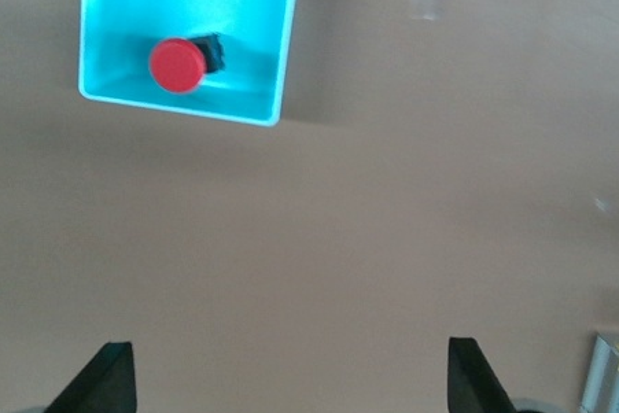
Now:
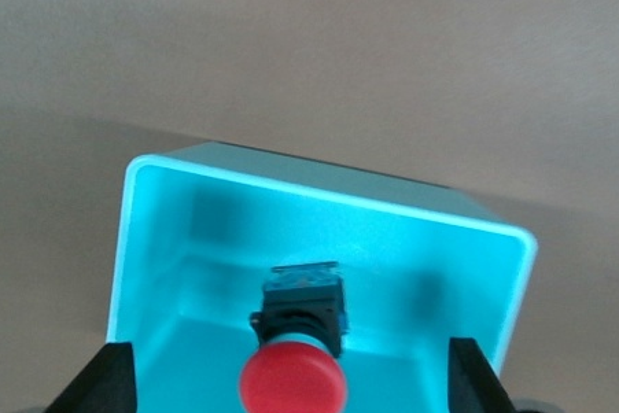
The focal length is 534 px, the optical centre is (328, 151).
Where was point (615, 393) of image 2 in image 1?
[397, 111]
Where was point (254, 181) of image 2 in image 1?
out of view
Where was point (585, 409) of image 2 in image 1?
[380, 123]
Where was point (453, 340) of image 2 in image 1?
on the gripper
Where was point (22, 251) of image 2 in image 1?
[28, 35]
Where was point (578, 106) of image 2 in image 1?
out of view
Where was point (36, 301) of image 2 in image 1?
[38, 67]
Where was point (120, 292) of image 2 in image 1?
[83, 16]
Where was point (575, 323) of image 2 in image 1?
[366, 65]
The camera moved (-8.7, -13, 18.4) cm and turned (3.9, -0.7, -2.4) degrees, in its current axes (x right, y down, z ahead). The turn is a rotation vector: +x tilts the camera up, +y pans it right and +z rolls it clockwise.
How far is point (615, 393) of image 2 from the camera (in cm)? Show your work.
Match in image 1: (397, 111)
Lens distortion: small
Without the rotation = (397, 111) rotated by (-3.9, 0.7, 2.4) degrees = (404, 150)
Parallax in y = 150 - 393 = -243 px
Pixels from centre = 150 - 151 = -1 px
Depth = (focal length · move down - pixels from centre · move ahead) / parallax = (534 · (-13) - (-1) · 18.4) / (-243) = (-6942 - (-18.4)) / (-243) = -6923.6 / (-243) = 28.5 cm
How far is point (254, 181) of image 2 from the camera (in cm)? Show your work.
Match in image 1: out of view, so can't triangulate
Estimated depth ≈ 20.2 cm
